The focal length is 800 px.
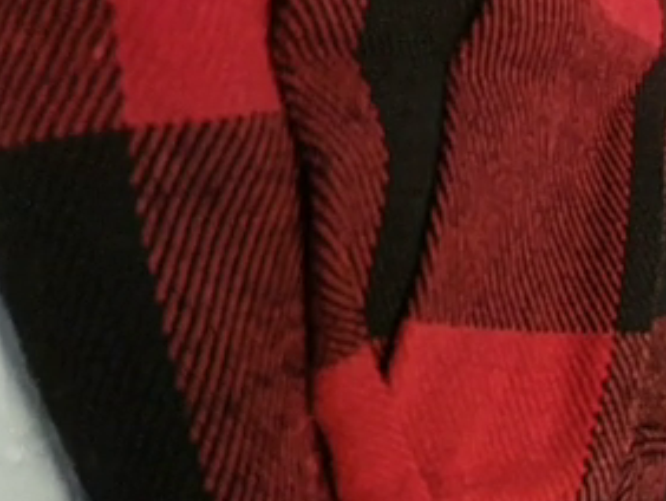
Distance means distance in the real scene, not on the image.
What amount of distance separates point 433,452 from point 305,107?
0.037 m

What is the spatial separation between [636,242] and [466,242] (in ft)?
0.090

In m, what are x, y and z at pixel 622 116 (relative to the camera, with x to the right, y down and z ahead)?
(0.035, -0.017, 0.092)

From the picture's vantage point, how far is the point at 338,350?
72 millimetres

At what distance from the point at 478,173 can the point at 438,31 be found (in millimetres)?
15

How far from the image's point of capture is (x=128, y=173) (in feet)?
0.194

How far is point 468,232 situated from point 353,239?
0.014 meters

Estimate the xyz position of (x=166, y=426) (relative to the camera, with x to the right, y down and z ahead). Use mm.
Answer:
(-14, 14, 64)

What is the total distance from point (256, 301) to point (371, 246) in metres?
0.014

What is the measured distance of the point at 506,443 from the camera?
3.33 inches

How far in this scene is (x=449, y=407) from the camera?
8.1 cm

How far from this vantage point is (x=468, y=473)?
0.270 ft

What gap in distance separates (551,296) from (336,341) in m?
0.028

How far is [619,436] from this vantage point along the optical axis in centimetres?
9.3

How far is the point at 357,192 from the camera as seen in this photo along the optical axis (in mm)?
71

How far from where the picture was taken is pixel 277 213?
6.6 centimetres

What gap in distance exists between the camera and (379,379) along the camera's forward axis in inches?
2.94

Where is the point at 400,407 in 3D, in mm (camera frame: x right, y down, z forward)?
(7, 15, 77)
